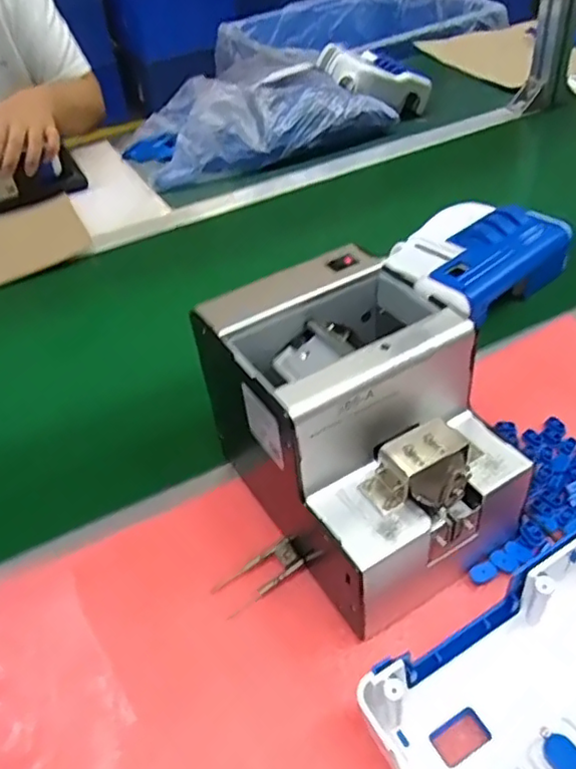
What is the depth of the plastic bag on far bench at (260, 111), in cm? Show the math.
Endpoints: (137, 171), (382, 102)
Real span ≈ 39.1 cm
Span in pixels = sqrt((382 - 137)^2 + (171 - 102)^2) = 255 px
Focal length ≈ 620 px
Depth = focal length * real span / span in pixels = 620 * 39.1 / 255 = 95.1 cm
